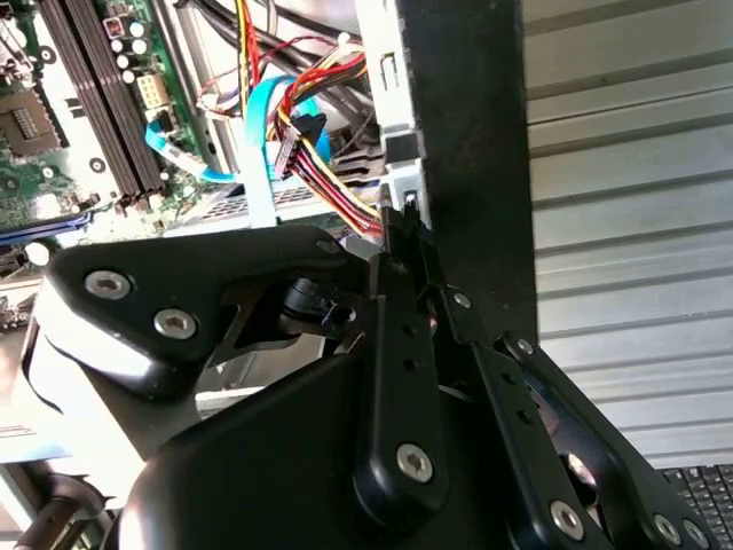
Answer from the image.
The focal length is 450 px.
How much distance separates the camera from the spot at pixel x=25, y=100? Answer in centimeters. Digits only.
31.0
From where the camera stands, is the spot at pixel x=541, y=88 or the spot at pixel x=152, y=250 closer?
spot at pixel x=152, y=250
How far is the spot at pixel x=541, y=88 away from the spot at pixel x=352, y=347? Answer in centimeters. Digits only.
27.7
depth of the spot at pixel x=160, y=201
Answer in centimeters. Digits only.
33.2
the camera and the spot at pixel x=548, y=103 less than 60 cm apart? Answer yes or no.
yes
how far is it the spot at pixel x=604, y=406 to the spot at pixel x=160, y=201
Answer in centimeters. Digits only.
42.1
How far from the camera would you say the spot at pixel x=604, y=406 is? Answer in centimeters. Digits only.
41.8
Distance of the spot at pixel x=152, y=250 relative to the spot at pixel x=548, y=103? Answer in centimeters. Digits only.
29.8
